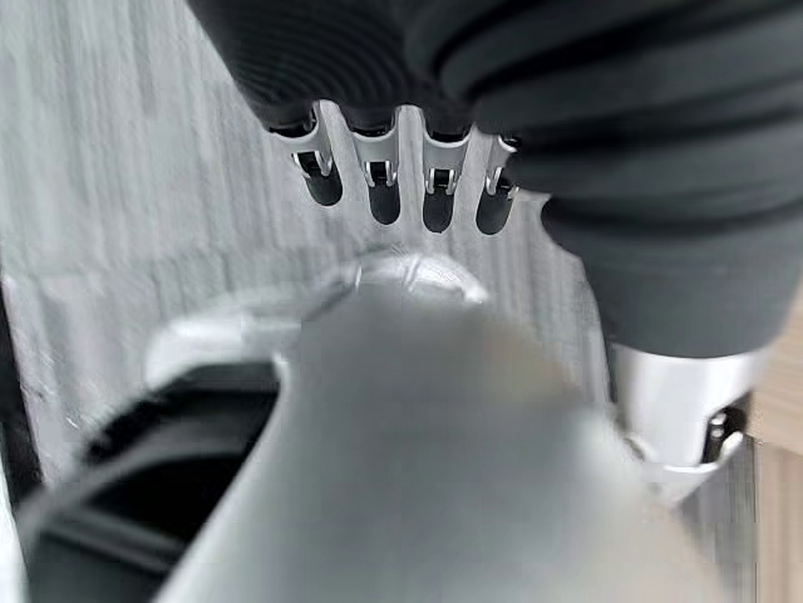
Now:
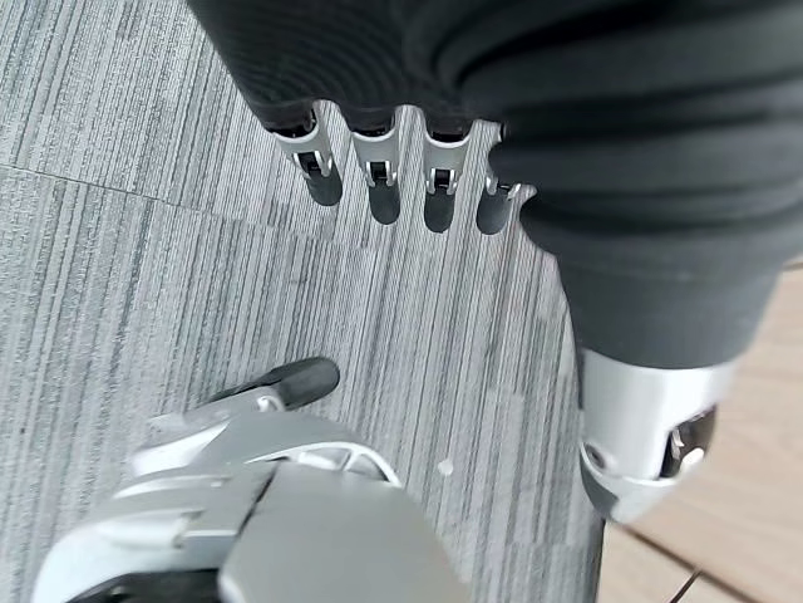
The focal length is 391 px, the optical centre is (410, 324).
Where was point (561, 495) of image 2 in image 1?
hidden
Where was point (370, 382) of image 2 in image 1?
hidden
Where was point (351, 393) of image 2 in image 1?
hidden
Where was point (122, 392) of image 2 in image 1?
hidden
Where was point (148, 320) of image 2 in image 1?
hidden
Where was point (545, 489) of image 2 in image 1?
hidden
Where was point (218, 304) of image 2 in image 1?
hidden
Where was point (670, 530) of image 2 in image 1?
out of view
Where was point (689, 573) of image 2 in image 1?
out of view
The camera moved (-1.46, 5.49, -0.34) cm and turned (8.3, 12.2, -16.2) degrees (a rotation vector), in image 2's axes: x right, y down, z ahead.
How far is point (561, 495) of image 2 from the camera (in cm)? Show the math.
Match in image 1: hidden, so can't triangulate
Depth by eye ≈ 71.9 cm
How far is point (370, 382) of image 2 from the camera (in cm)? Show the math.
Match in image 1: hidden, so can't triangulate
Depth by eye ≈ 62.3 cm
